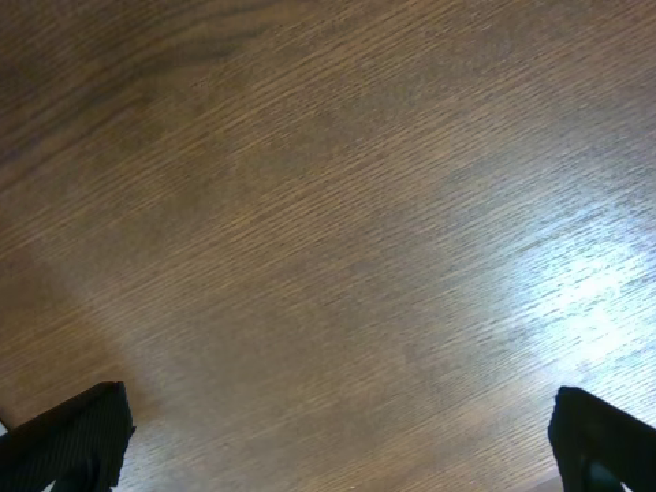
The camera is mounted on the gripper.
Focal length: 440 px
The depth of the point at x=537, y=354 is 24cm.
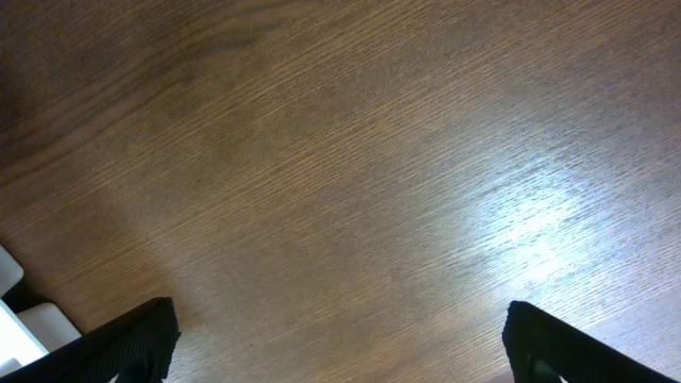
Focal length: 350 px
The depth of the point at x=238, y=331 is 25cm.
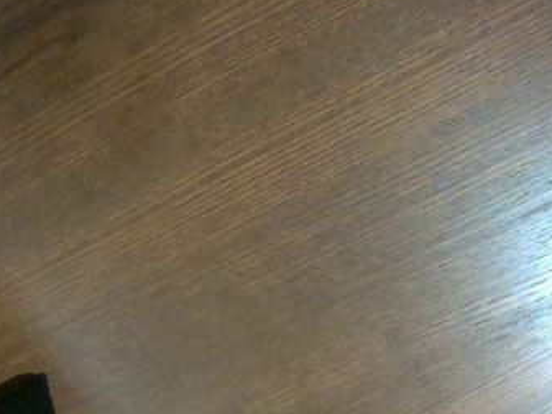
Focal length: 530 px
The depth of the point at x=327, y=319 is 24cm.
